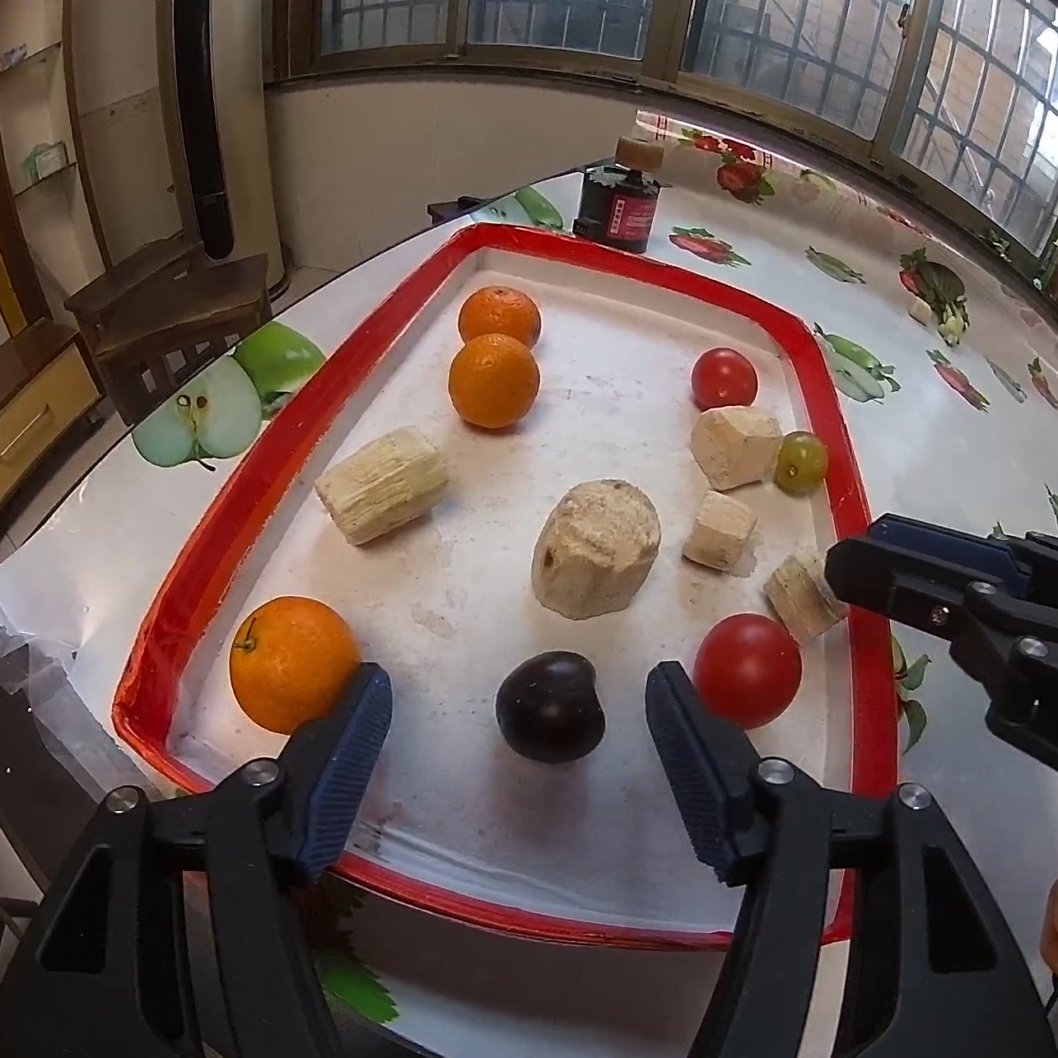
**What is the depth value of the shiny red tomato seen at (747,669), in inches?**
4.7 in

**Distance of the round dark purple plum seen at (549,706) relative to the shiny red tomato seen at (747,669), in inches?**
2.1 in

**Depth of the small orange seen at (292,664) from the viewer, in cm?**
10.6 cm

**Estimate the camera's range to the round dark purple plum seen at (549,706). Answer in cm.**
11.2 cm

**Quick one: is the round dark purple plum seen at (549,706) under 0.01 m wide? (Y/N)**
N

